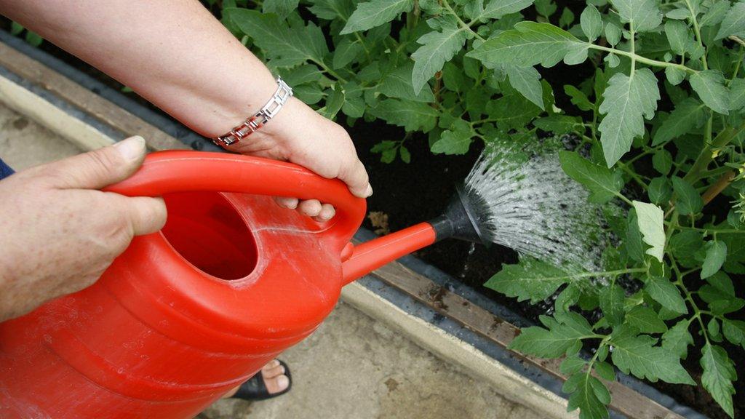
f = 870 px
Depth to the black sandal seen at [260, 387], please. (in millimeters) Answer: ~1169 mm
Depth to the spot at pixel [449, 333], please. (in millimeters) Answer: ~1094 mm
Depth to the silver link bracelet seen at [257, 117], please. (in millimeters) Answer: ~749 mm
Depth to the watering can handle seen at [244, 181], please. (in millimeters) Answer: ~679 mm
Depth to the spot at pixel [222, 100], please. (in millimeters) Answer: ~736 mm
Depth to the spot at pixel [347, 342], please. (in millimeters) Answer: ~1220 mm
